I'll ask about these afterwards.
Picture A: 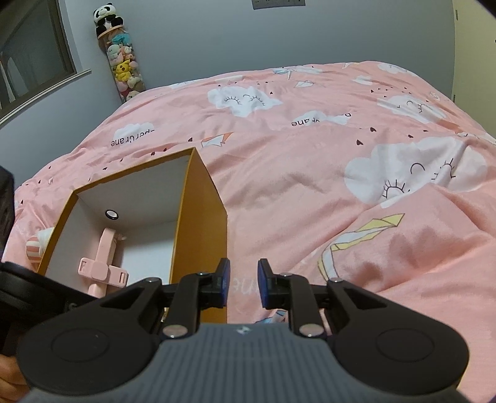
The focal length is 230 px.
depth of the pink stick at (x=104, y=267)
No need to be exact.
29 cm
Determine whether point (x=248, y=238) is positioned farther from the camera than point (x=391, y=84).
No
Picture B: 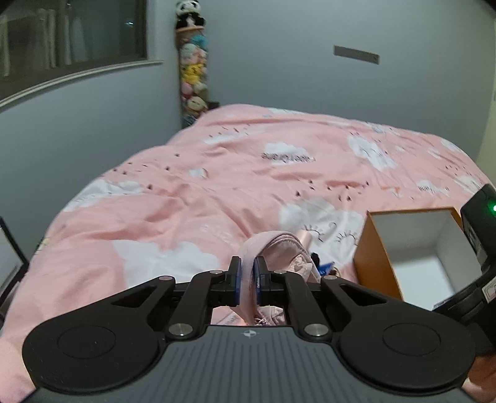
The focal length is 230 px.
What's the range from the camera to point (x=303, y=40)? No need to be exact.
168 cm
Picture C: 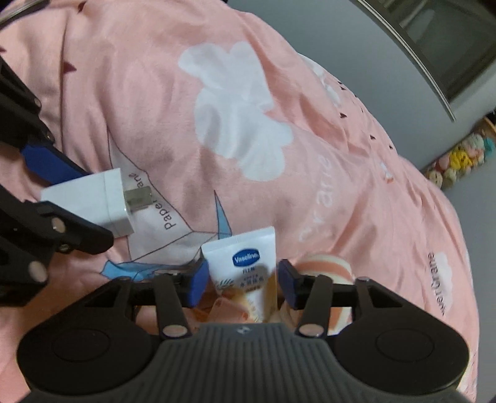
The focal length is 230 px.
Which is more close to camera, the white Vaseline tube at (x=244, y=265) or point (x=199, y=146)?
Point (x=199, y=146)
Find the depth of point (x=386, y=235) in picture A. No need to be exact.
15 cm
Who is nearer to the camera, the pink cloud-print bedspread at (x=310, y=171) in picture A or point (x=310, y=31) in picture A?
The pink cloud-print bedspread at (x=310, y=171) in picture A
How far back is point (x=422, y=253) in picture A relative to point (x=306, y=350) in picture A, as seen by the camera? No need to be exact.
9 cm
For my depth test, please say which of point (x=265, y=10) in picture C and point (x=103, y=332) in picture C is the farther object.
Point (x=265, y=10) in picture C
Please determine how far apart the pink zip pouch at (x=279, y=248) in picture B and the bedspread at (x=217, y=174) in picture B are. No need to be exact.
44 cm
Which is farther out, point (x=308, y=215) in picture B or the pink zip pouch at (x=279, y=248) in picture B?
Point (x=308, y=215) in picture B
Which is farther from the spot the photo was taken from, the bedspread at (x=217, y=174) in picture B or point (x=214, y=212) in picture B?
The bedspread at (x=217, y=174) in picture B
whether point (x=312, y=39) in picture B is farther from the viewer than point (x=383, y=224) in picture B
Yes
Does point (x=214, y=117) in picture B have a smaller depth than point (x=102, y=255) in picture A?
No
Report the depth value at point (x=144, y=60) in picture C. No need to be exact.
12 cm
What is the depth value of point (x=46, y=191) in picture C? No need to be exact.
10 cm
